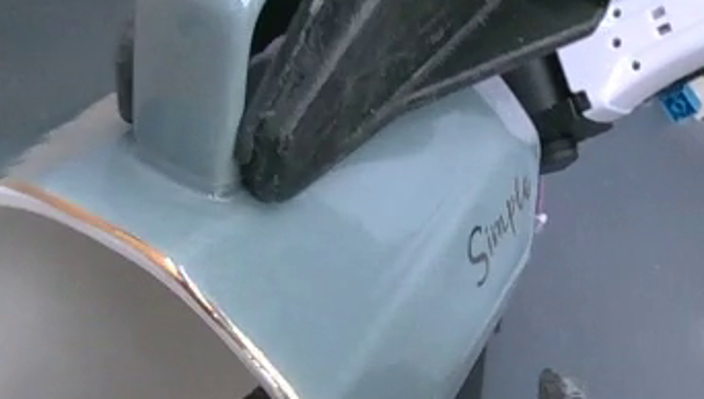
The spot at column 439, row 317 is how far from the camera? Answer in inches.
approx. 5.2 in
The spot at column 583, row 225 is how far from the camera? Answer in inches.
approx. 29.6 in
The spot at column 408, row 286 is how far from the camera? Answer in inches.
approx. 5.0 in
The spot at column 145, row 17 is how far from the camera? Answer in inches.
approx. 4.0 in
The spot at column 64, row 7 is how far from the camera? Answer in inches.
approx. 20.3 in
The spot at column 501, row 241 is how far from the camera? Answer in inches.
approx. 6.2 in
